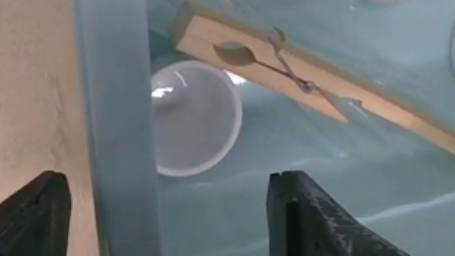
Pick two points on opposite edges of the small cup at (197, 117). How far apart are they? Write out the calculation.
Real span ≈ 4.4 cm
Edges: (197, 61), (197, 172)
Span in pixels = 172 - 61 = 111 px
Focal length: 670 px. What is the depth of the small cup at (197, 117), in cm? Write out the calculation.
Distance from the camera = focal length × real span / span in pixels = 670 × 4.4 / 111 = 26.6 cm
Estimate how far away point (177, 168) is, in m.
0.257
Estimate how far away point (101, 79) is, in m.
0.122
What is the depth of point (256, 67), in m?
0.254
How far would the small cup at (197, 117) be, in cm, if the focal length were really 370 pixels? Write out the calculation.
Distance from the camera = focal length × real span / span in pixels = 370 × 4.4 / 111 = 14.7 cm
